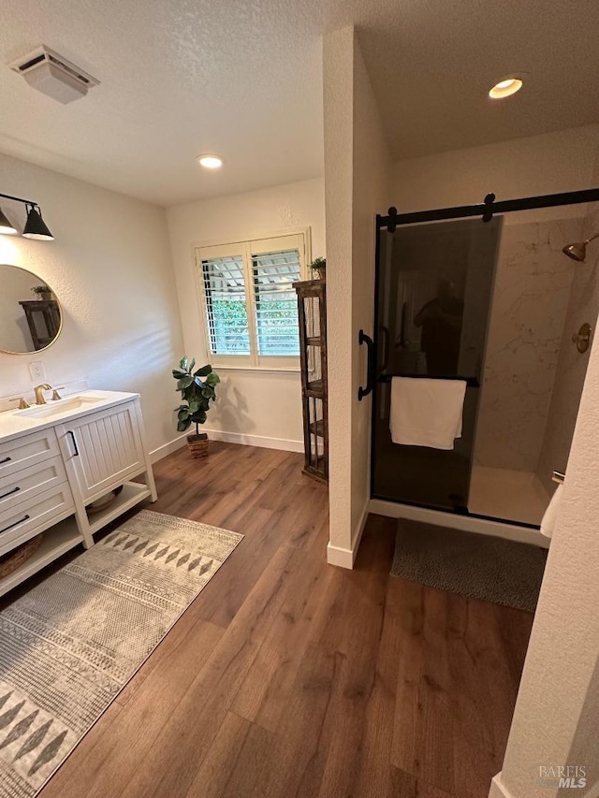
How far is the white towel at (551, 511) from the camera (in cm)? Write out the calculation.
Edge pixels: (560, 483), (546, 537)
Actual size ≈ 17.0 cm
Apparent size = √((560 − 546)² + (537 − 483)²) = 56 px
Focal length ≈ 310 px
Distance from the camera = focal length × actual size / apparent size = 310 × 17.0 / 56 = 94.1 cm
